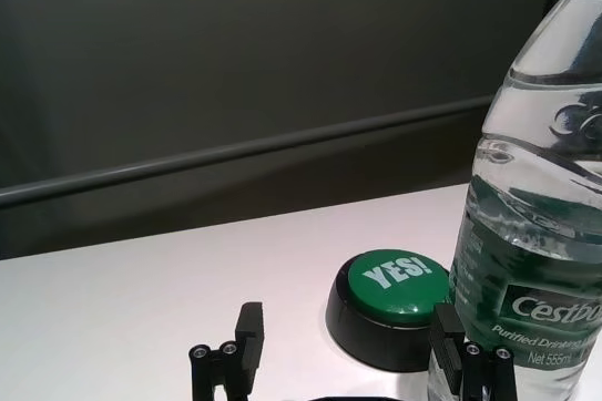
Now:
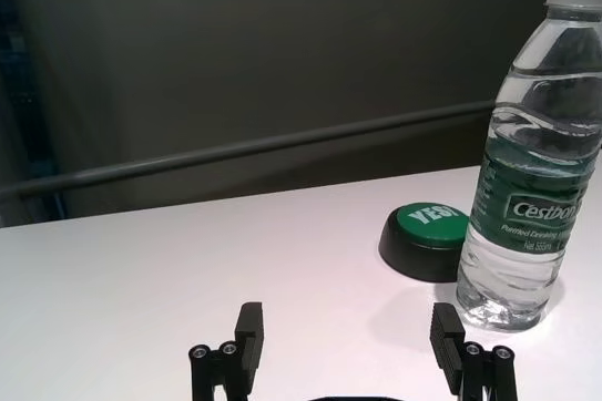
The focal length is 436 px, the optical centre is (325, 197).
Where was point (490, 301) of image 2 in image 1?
out of view
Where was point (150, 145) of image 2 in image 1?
[86, 162]
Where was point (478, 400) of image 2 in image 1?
on the gripper
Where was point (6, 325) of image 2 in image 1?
out of view
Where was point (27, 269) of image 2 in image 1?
out of view
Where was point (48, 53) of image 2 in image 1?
out of view
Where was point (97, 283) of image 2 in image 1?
out of view
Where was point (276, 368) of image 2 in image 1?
out of view
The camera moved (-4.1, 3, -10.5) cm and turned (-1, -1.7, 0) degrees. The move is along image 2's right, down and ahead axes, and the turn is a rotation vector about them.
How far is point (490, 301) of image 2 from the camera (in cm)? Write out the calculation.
Same point in image 1: out of view, so can't triangulate
Depth ≈ 29.9 cm
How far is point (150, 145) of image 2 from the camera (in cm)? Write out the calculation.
Same point in image 1: (86, 162)
Lens distortion: small
With the camera's turn undone = (86, 162) rotated by (1, 1.7, 0) degrees = (102, 155)
Shift in x = 102 − 150 = -48 px
Pixels from centre = 102 − 325 = -223 px
Depth = (focal length × move right − pixels from centre × move ahead) / shift = (436 × (-4.1) − (-223) × (-10.5)) / (-48) = (-1787.6 − 2341.5) / (-48) = -4129.1 / (-48) = 86.0 cm
